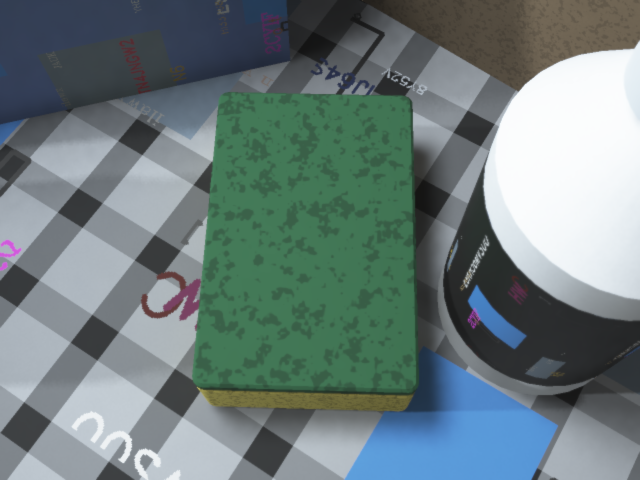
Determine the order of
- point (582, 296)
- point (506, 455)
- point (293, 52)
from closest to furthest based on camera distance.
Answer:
point (582, 296), point (506, 455), point (293, 52)

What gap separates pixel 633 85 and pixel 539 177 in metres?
0.030

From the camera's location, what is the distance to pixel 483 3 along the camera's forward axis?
28.6 centimetres

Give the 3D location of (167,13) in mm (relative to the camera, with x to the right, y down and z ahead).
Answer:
(-56, -83, 274)

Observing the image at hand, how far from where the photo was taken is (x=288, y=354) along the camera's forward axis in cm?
23.5

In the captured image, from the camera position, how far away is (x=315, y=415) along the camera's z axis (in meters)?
0.261

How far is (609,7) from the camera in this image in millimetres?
250

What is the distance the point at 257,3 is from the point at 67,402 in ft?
0.525

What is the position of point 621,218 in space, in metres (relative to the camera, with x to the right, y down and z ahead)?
(0.064, -0.005, 0.161)

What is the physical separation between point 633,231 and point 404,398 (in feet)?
0.335

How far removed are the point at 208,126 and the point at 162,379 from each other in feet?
0.343

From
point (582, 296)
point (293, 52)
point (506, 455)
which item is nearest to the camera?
point (582, 296)

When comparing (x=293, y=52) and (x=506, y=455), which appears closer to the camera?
(x=506, y=455)

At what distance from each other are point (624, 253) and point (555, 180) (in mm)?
22

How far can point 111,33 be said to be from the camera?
27.6 centimetres

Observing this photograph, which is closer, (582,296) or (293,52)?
(582,296)

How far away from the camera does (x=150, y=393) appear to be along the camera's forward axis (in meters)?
0.264

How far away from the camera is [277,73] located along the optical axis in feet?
1.040

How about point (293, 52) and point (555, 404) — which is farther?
point (293, 52)

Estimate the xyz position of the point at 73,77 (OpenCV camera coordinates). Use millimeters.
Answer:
(-96, -63, 293)

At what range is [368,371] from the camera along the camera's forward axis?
0.233 metres

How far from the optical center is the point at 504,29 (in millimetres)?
289
